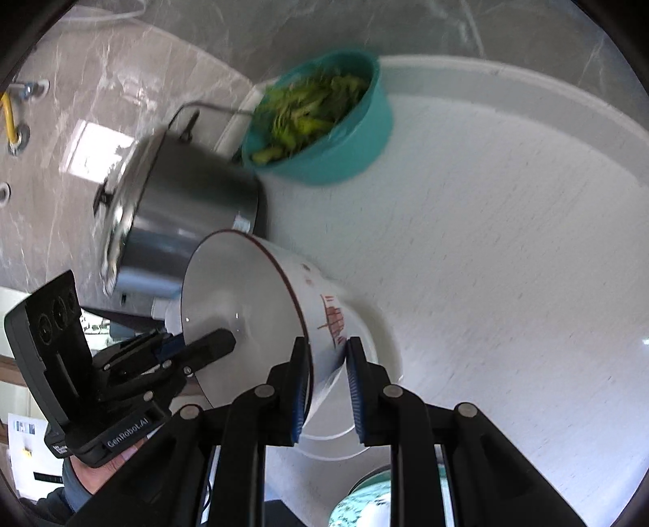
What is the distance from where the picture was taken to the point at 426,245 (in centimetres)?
22.9

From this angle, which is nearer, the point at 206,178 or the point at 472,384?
the point at 472,384

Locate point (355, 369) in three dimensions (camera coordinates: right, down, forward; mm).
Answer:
(12, 36, 95)

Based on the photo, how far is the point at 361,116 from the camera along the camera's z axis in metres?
0.192

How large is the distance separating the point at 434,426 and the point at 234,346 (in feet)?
0.490

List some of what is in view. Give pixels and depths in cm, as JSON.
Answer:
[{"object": "steel pot", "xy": [183, 219], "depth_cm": 24.3}]

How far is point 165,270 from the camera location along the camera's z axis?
26.1 centimetres

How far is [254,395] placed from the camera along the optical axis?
74 mm

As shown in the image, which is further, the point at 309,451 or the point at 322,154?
the point at 309,451

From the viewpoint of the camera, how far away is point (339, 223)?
0.965ft

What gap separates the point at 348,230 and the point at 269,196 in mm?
172

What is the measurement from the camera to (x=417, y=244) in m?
0.234

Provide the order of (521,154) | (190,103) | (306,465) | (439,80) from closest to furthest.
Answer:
(521,154), (439,80), (306,465), (190,103)

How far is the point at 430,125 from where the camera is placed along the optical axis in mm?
236

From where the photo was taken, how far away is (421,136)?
243 millimetres

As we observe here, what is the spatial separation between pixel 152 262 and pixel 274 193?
217mm

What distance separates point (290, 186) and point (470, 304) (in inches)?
11.55

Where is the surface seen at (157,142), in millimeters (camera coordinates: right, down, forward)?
(-207, -169, 218)
